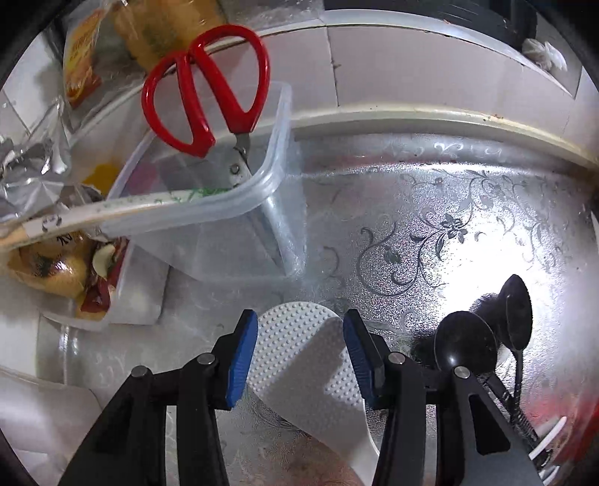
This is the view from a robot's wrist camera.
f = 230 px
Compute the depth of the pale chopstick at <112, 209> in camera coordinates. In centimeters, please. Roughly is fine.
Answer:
8 centimeters
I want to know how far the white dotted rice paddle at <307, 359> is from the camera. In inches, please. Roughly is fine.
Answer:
5 inches
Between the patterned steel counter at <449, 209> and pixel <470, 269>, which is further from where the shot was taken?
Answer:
the patterned steel counter at <449, 209>
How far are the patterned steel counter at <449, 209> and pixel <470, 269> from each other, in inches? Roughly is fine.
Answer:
2 inches
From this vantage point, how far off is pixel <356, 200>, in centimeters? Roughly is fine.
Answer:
17 centimeters
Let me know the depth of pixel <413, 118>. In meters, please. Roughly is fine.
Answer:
0.13 meters
